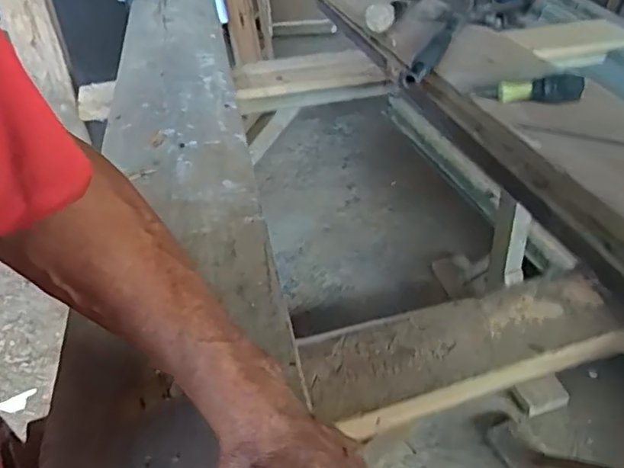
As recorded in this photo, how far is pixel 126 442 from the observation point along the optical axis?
1.247 ft

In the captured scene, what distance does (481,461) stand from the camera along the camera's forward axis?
1.338 metres

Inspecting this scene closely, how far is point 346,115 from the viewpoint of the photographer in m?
2.746

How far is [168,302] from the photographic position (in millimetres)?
325

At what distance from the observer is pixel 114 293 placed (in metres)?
0.324

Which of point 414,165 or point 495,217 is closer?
point 495,217

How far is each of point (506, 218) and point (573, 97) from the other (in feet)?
3.096

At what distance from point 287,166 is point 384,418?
197.0cm

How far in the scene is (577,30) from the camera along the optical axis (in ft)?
3.822

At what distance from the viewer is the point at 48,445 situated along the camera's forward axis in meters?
0.378

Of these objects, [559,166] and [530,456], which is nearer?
[559,166]

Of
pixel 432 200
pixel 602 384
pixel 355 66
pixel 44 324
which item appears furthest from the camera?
pixel 432 200

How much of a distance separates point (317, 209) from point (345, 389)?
1.692 m

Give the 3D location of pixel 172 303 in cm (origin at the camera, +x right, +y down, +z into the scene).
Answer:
(-8.1, 4.0, 32.5)

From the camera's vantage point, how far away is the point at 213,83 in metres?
0.894

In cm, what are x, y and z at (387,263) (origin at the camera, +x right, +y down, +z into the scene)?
(25.5, 9.9, 189.4)

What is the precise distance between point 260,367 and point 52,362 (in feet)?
4.527

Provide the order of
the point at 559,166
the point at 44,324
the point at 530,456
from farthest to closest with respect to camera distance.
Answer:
the point at 44,324, the point at 530,456, the point at 559,166

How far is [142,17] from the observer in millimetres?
1224

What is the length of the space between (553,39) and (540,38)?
2.8 centimetres

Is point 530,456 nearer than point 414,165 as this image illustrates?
Yes

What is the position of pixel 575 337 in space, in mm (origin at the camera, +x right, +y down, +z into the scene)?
(242, 95, 519)

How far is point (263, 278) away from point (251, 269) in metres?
0.019
